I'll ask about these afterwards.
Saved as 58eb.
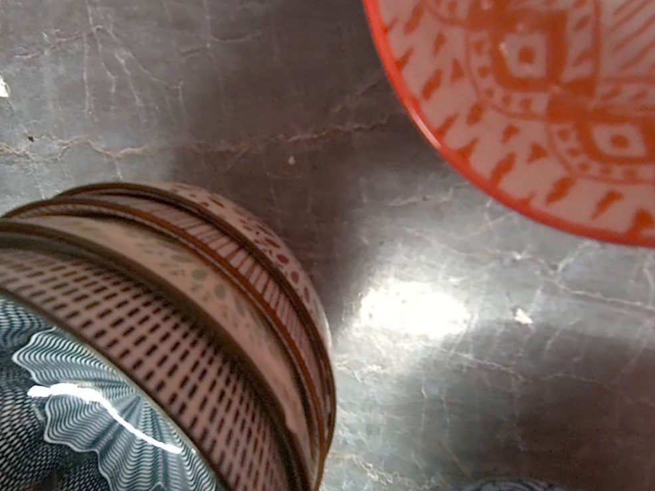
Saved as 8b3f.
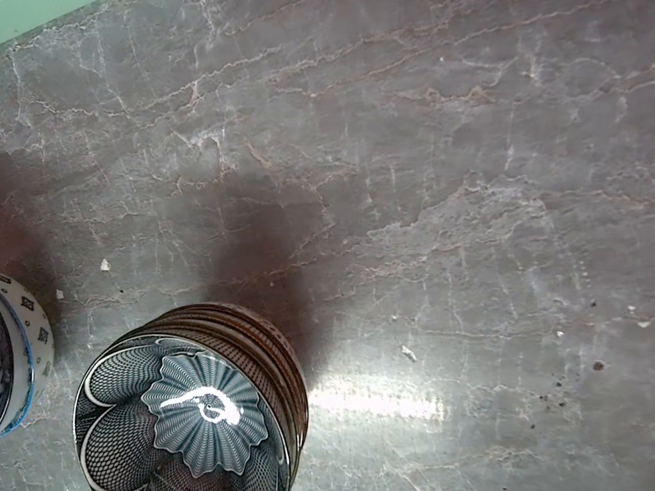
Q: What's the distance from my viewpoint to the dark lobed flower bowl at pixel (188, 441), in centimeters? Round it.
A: About 25 cm.
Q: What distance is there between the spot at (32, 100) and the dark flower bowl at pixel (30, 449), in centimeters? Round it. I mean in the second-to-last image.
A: About 13 cm.
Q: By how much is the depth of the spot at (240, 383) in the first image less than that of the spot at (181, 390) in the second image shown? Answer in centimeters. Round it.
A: 16 cm.
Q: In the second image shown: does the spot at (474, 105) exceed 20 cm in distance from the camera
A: Yep.
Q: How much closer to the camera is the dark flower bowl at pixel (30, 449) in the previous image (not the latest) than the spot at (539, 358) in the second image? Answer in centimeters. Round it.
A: 15 cm.
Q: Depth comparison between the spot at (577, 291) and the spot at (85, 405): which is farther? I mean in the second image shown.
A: The spot at (577, 291).
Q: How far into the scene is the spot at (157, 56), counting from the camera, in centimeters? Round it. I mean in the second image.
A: About 29 cm.
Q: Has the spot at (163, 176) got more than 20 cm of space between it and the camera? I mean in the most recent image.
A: Yep.
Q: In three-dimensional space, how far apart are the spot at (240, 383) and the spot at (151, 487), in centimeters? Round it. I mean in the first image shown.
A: About 8 cm.
